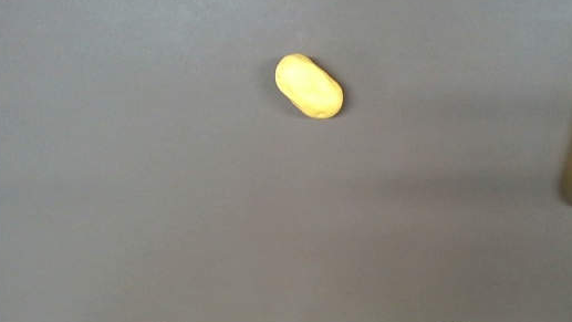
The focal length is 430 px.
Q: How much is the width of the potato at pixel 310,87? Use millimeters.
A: 54 mm wide.
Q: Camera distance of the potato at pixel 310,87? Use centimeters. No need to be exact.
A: I'd say 50 cm.
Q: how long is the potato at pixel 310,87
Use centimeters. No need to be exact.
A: Somewhere around 9 cm.
